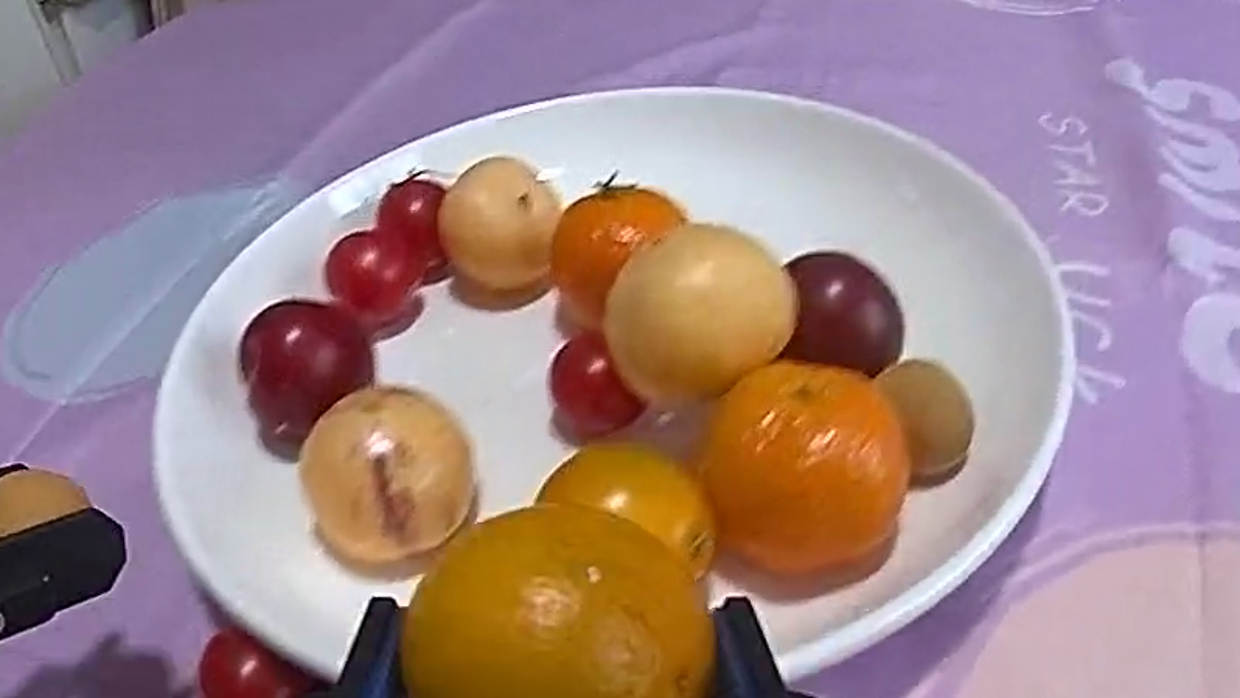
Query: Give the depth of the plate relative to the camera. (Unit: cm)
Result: around 32.8cm
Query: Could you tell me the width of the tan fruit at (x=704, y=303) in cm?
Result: around 4.6cm
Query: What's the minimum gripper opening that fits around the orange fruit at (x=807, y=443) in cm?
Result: around 4.7cm
